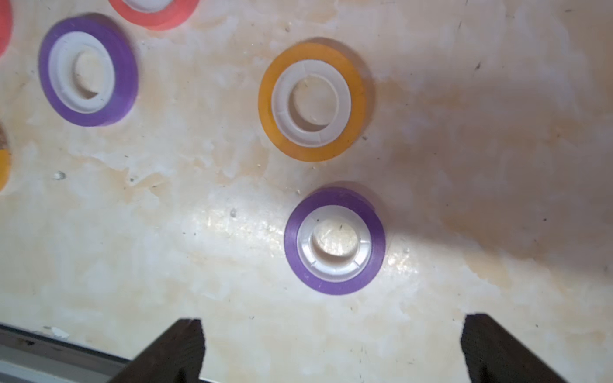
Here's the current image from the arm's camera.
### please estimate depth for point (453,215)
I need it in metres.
about 0.150 metres

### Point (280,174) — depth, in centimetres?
about 16.4 centimetres

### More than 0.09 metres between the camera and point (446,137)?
yes

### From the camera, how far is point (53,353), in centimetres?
about 22.3 centimetres

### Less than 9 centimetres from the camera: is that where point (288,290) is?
no

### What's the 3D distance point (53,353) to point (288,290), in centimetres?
about 17.7 centimetres

